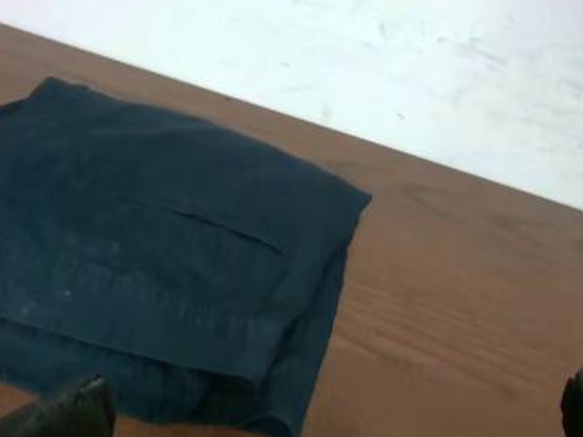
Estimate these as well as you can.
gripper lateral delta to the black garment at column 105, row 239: 13.2 cm left
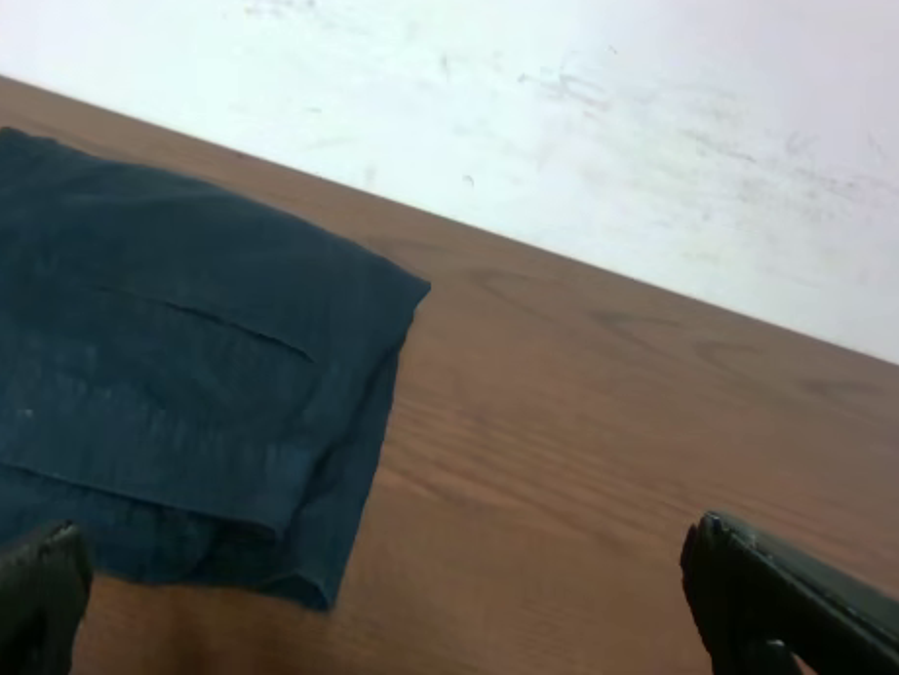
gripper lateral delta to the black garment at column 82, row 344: 13.1 cm left
